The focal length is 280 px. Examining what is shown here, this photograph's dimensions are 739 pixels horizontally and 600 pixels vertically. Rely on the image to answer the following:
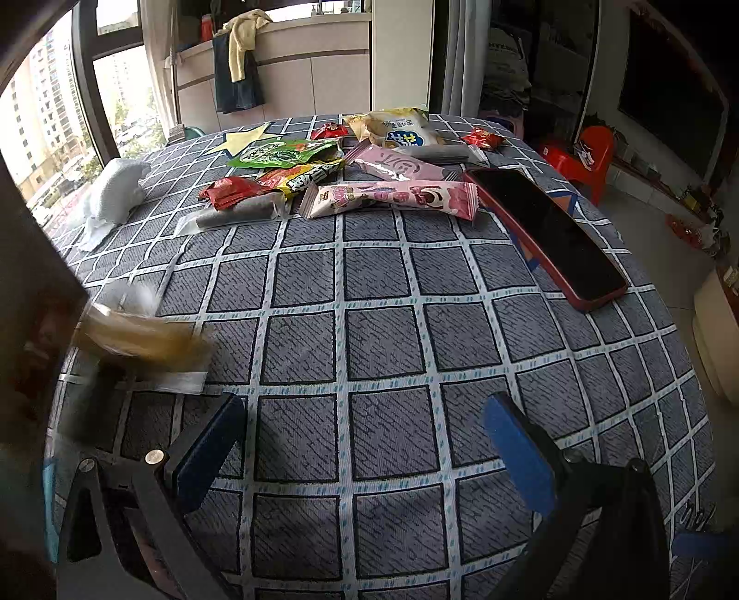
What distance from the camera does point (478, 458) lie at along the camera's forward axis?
10.2 centimetres

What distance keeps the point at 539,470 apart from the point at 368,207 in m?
0.190

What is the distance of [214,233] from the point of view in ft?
0.617

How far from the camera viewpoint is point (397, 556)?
79 millimetres

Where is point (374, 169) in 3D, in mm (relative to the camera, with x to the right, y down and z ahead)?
(8, -119, 212)

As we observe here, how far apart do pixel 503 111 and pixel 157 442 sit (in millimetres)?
1859

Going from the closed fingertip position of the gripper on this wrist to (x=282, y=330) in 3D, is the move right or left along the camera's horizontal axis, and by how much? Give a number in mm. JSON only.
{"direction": "left", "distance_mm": 40}

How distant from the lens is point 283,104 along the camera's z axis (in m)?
1.169

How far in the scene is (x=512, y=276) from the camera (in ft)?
0.532

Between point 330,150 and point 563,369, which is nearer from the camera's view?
point 563,369

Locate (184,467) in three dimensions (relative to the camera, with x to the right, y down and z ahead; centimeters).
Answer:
(-5.2, 4.4, 6.2)

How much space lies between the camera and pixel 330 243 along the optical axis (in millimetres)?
177

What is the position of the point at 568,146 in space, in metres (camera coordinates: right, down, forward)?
(1.554, -1.286, 1.452)

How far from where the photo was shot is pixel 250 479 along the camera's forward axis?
0.097 metres

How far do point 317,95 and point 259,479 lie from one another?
159.6 cm

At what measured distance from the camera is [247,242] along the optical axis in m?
0.180

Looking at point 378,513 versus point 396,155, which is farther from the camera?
point 396,155

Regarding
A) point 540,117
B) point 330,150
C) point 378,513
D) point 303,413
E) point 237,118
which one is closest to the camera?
point 378,513

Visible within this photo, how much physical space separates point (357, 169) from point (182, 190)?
0.188m

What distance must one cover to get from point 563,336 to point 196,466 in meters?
0.185

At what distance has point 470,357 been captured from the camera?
13.0 centimetres

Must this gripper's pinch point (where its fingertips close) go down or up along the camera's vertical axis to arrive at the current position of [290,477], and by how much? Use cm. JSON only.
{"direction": "down", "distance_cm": 3.0}

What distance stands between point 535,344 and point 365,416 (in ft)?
0.321

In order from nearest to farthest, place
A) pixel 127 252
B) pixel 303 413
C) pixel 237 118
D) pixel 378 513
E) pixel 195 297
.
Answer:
pixel 378 513 < pixel 303 413 < pixel 195 297 < pixel 127 252 < pixel 237 118

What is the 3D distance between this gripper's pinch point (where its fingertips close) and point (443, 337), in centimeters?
4.7

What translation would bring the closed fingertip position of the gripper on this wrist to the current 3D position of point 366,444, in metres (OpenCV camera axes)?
(0.001, 0.018, -0.023)

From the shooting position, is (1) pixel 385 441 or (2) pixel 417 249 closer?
(1) pixel 385 441
